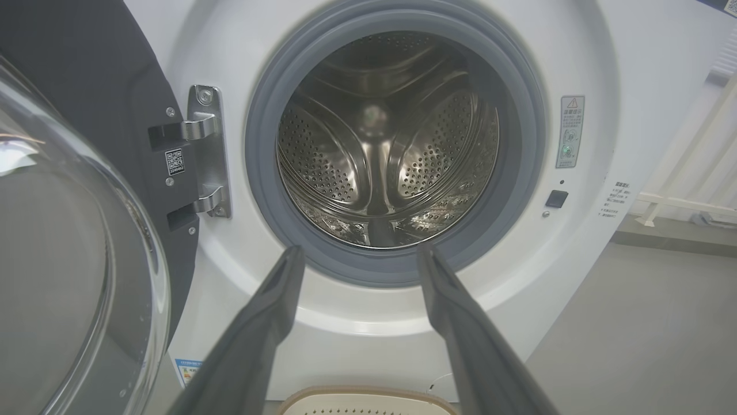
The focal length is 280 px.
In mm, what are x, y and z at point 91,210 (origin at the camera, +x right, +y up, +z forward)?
(-184, 8, 178)

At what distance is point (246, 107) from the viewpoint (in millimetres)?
276

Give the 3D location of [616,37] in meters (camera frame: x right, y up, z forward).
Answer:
(0.227, 0.171, 0.250)

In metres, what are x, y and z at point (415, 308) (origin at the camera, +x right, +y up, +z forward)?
(0.067, -0.131, 0.430)

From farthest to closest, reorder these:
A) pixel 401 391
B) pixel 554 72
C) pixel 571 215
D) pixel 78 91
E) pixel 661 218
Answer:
1. pixel 661 218
2. pixel 401 391
3. pixel 571 215
4. pixel 554 72
5. pixel 78 91

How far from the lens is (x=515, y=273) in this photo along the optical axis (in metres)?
0.404

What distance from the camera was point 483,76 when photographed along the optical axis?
0.293m

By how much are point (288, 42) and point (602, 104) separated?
324mm

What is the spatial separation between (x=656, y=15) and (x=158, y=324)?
46.7 centimetres

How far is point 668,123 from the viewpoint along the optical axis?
0.963ft

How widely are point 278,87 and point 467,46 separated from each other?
0.601 ft

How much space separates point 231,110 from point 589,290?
1.234 m

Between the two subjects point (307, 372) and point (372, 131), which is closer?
point (307, 372)

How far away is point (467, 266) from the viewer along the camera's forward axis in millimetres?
401

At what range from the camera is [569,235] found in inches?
14.37

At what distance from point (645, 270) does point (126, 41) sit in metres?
1.729

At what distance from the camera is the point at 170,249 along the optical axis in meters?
0.251

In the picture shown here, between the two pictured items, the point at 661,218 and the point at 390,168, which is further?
the point at 661,218

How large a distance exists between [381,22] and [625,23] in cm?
22.2

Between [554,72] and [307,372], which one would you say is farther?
[307,372]

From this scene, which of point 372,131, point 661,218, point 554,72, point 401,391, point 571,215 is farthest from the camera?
point 661,218

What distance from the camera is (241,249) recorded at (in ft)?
1.161

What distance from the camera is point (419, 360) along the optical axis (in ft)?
1.537
